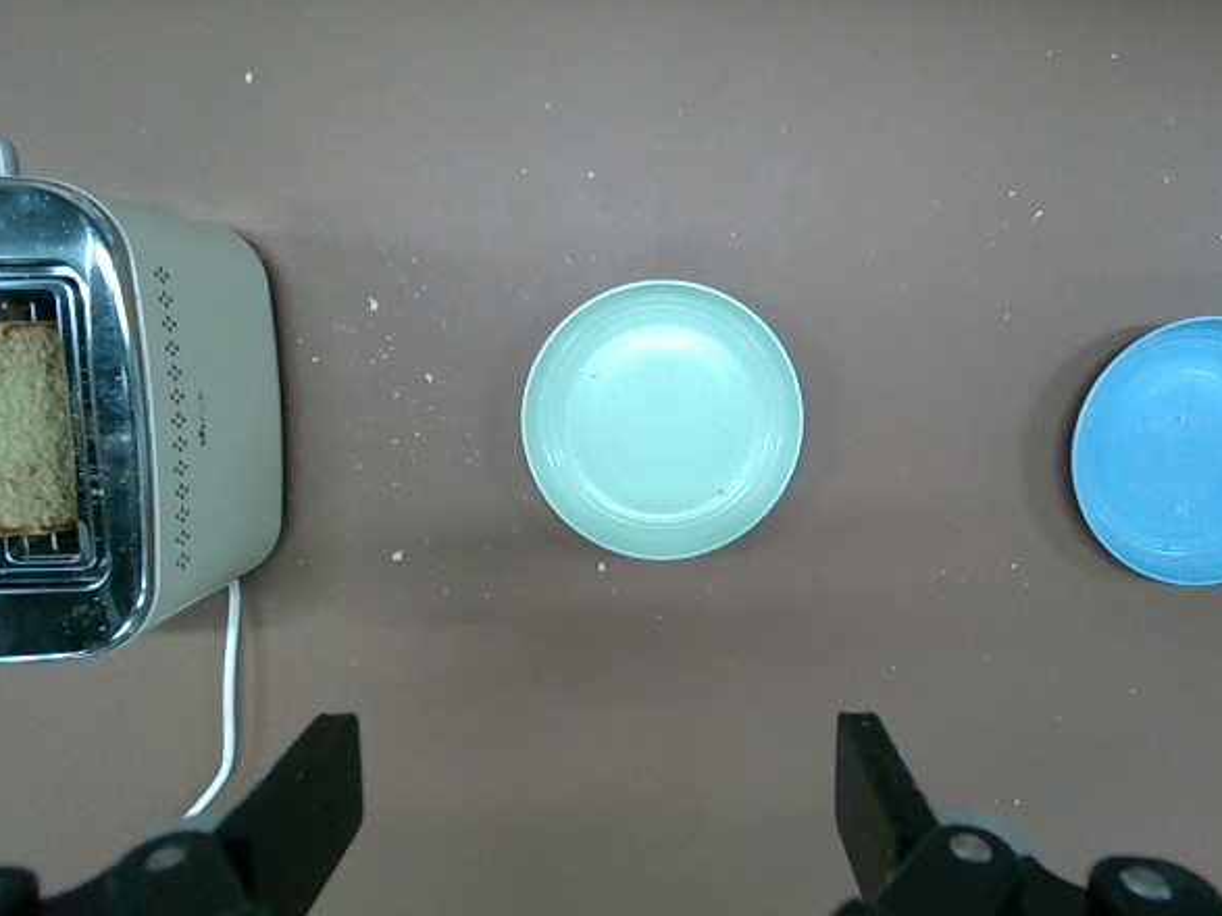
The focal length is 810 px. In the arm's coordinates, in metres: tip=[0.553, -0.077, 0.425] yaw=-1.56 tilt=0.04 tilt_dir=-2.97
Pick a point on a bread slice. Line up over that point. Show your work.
Bread slice: pixel (28, 459)
Where the gripper would land: (634, 435)
Offset right in the image: about -0.299 m
Offset up in the image: about 0.021 m (measured parallel to the ground, though from here the point appears below the landing spot)
Image right, in the arm's axes = (cos(yaw), sin(yaw)) = (cos(-1.56), sin(-1.56)) = (0.011, -1.000)
Image up, in the arm's axes = (-sin(yaw), cos(yaw)) = (1.000, 0.011)
Move = offset right * image right + offset up * image up = -0.299 * (0.011, -1.000) + 0.021 * (1.000, 0.011) = (0.018, 0.299) m
Target = tip + move = (0.553, -0.077) + (0.018, 0.299) = (0.571, 0.222) m
Length of the move = sqrt(0.018^2 + 0.299^2) = 0.300 m
Lined up before moving (within 0.02 m)? 0.300 >= 0.02, so no
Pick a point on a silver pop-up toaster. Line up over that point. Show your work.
Silver pop-up toaster: pixel (157, 300)
Where the gripper would land: (634, 435)
Offset right in the image: about -0.249 m
Offset up in the image: about 0.099 m
Image right, in the arm's axes = (cos(yaw), sin(yaw)) = (cos(-1.56), sin(-1.56)) = (0.011, -1.000)
Image up, in the arm's axes = (-sin(yaw), cos(yaw)) = (1.000, 0.011)
Move = offset right * image right + offset up * image up = -0.249 * (0.011, -1.000) + 0.099 * (1.000, 0.011) = (0.096, 0.250) m
Target = tip + move = (0.553, -0.077) + (0.096, 0.250) = (0.649, 0.173) m
Length of the move = sqrt(0.096^2 + 0.250^2) = 0.268 m
Lined up before moving (within 0.02 m)? 0.268 >= 0.02, so no
